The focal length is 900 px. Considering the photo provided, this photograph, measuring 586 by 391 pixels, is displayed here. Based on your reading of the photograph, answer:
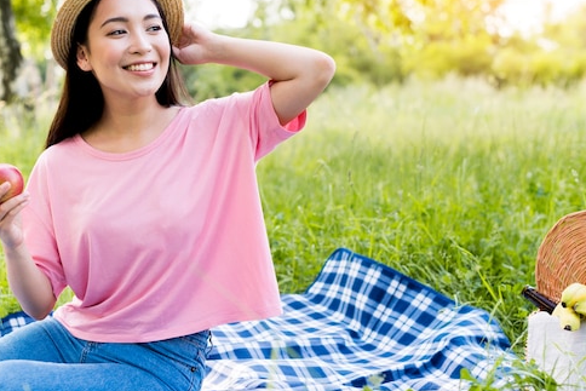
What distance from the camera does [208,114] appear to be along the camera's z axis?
2642 millimetres

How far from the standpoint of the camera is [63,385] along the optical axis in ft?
7.81

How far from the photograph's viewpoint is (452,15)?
11.3m

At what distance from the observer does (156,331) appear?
8.20ft

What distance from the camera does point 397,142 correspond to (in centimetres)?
637

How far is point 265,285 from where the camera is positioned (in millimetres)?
2609

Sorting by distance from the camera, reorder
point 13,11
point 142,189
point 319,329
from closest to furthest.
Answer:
point 142,189 < point 319,329 < point 13,11

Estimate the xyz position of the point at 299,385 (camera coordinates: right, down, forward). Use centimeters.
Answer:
(2, 62, 295)

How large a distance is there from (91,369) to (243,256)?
1.73 feet

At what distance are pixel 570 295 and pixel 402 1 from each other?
6.41 m

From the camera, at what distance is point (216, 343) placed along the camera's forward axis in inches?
134

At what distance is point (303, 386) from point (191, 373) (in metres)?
0.44

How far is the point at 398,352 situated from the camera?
3.39 meters

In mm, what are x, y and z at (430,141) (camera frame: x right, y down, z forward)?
(911, -362, 5997)

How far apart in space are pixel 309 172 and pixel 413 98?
18.3 ft

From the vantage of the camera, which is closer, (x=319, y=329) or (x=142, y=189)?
(x=142, y=189)

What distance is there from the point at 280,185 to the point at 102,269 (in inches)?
114

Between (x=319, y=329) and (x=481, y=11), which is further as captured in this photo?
(x=481, y=11)

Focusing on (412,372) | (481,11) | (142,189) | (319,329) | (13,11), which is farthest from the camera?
(481,11)

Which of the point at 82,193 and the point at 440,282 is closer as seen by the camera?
the point at 82,193

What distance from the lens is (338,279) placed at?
3.97 m

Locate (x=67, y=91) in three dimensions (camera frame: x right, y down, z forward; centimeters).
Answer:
(-68, -31, 268)

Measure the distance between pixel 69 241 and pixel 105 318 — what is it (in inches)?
9.7
